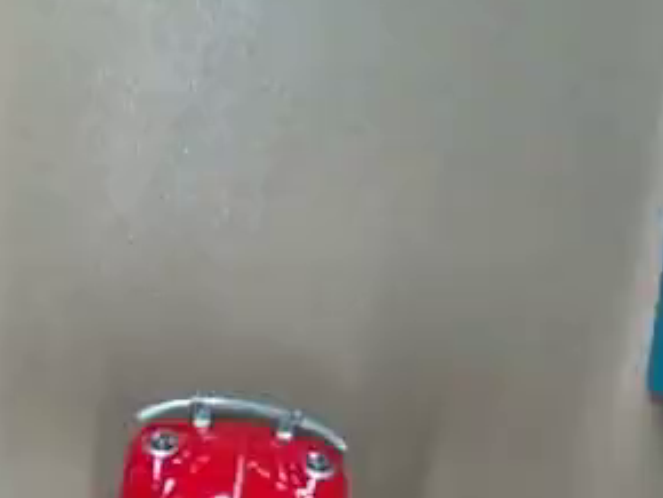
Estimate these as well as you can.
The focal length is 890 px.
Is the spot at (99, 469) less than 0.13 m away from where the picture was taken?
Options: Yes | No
No
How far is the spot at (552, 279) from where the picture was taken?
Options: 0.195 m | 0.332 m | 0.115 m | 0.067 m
0.195 m
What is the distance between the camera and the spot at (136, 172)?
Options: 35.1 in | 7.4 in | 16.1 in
7.4 in
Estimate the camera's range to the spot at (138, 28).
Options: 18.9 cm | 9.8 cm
18.9 cm
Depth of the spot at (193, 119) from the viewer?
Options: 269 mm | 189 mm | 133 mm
189 mm
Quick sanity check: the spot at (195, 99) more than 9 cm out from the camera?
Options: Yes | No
Yes
